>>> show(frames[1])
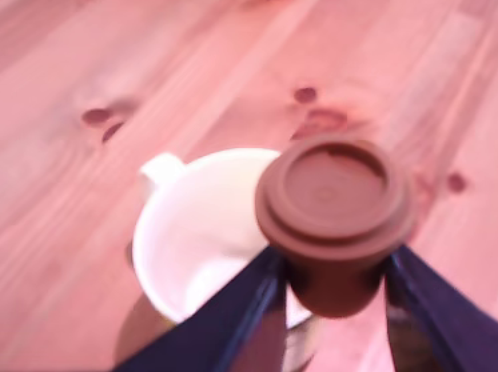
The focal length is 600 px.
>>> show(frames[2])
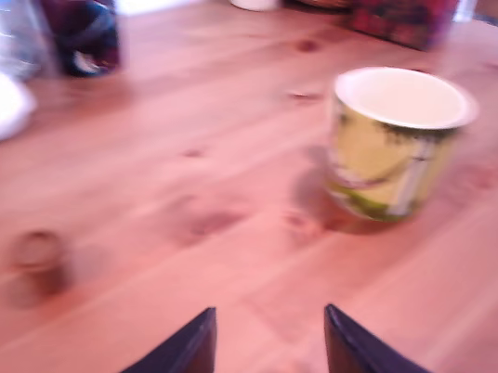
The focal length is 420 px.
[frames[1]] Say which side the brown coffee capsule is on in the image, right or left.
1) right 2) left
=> 1)
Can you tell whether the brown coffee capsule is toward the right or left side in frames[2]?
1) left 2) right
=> 1)
